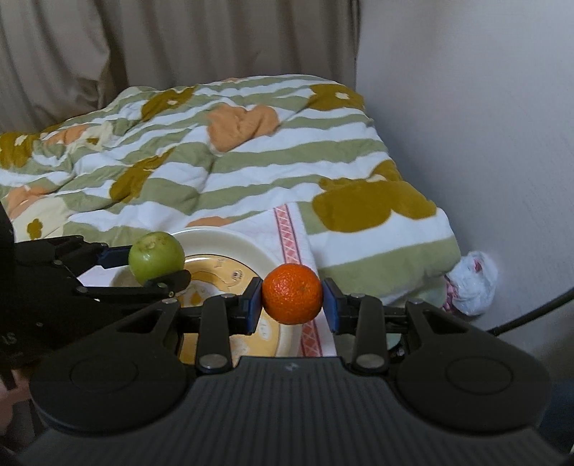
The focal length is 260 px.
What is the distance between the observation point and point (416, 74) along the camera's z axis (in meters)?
0.666

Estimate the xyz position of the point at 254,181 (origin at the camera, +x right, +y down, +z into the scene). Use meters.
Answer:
(-0.088, -0.095, 0.641)

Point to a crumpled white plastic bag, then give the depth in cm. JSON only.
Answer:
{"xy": [470, 283], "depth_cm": 52.8}

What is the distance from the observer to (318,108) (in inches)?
32.39

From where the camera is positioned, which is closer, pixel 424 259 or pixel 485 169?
pixel 424 259

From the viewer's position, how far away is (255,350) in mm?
221

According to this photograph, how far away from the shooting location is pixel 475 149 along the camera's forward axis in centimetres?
51.8

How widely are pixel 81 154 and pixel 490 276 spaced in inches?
49.92

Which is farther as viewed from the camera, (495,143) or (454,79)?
(454,79)

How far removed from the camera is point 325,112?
807mm

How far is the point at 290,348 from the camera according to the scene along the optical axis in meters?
0.200

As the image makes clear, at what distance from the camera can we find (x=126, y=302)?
141 millimetres

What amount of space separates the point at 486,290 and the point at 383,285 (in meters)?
0.344

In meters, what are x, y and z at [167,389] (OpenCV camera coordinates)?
(-0.026, 0.035, 0.043)

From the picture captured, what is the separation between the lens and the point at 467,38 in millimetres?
409

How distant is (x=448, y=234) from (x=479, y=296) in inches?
10.23

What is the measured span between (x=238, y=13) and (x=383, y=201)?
1.057m

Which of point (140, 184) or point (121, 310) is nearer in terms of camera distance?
point (121, 310)
